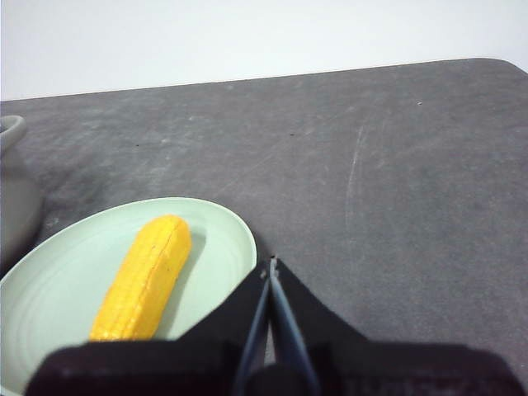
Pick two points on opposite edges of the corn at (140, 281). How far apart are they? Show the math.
Real span ≈ 3.9 cm
Edge pixels: (118, 271), (169, 294)
Apparent span = √((169 − 118)² + (294 − 271)²) = 56 px
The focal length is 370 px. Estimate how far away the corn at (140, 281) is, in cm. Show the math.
Distance from the camera = focal length × real span ÷ apparent span = 370 × 3.9 ÷ 56 = 25.8 cm
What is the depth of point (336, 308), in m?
0.258
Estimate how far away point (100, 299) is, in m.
0.287
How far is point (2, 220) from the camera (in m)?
0.302
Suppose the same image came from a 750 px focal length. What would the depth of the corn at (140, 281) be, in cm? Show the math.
Distance from the camera = focal length × real span ÷ apparent span = 750 × 3.9 ÷ 56 = 52.2 cm
